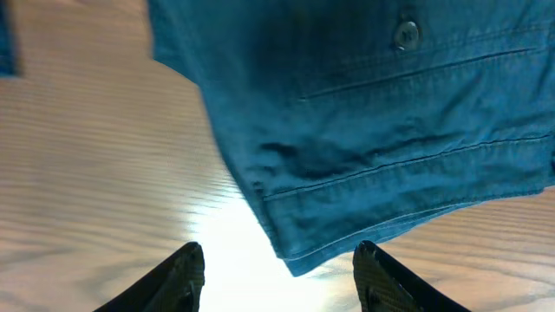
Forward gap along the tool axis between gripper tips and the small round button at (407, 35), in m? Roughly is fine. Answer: 0.13m from the fingertips.
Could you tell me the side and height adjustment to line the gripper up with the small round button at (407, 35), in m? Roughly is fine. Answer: 0.08m right and 0.06m up, roughly.
